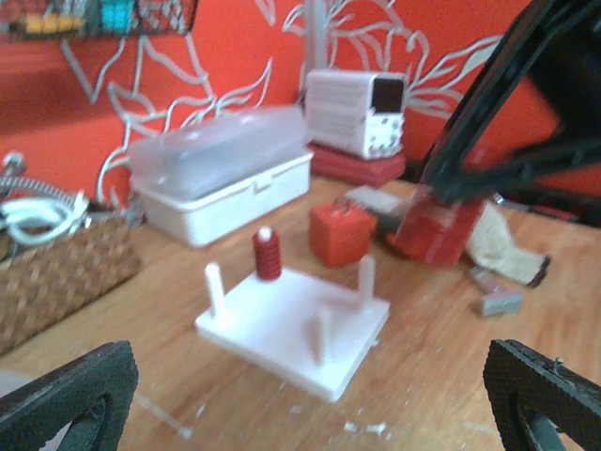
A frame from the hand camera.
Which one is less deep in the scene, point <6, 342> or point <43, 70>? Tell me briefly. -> Point <6, 342> sits closer.
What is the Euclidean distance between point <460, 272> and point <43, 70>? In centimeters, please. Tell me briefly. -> 59cm
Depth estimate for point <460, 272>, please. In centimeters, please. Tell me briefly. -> 44cm.
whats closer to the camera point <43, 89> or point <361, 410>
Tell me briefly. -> The closer one is point <361, 410>.
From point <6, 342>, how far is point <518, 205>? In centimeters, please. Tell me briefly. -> Straight line: 70cm.
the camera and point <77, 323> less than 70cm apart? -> Yes
